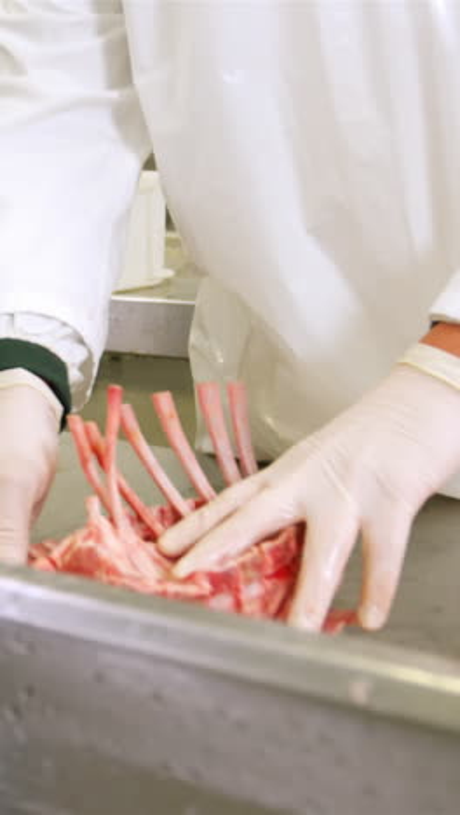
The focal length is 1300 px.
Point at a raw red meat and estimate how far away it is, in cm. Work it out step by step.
Location: (142, 523)
Opposite edges: (68, 422), (337, 631)
Apparent size = √((337 - 68)² + (631 - 422)²) = 341 px
True size ≈ 21.0 cm
Depth = focal length × true size / apparent size = 1300 × 21.0 / 341 = 80.1 cm
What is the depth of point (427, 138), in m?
0.972
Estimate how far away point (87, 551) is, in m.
0.782
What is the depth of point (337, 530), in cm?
79.4
